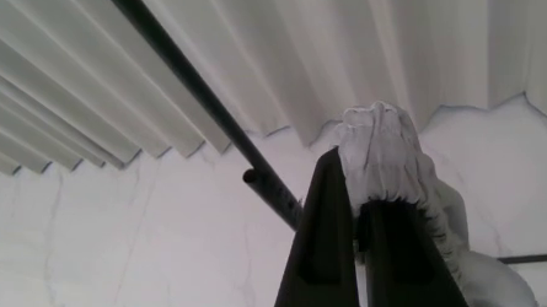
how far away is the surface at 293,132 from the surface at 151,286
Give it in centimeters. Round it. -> Close to 78 cm.
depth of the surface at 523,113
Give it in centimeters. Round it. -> Depth: 123 cm.
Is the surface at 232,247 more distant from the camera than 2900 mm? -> no
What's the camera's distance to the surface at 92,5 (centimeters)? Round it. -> Roughly 119 cm from the viewpoint.
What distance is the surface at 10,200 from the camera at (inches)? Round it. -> Its depth is about 82 in.
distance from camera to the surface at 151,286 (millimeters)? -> It's about 1472 mm away.
